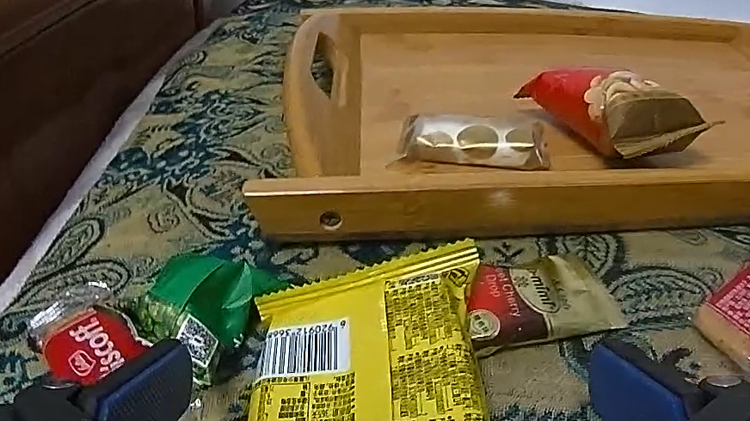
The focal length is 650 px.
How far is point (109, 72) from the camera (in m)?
0.423
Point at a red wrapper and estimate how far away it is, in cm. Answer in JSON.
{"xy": [89, 339], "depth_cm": 20.5}
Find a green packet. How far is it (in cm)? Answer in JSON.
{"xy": [200, 301], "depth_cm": 19.9}
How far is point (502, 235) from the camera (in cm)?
25.4
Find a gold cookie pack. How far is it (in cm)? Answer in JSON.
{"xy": [476, 143], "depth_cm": 27.9}
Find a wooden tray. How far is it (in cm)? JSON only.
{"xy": [570, 198], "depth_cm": 24.3}
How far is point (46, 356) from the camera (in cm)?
20.2
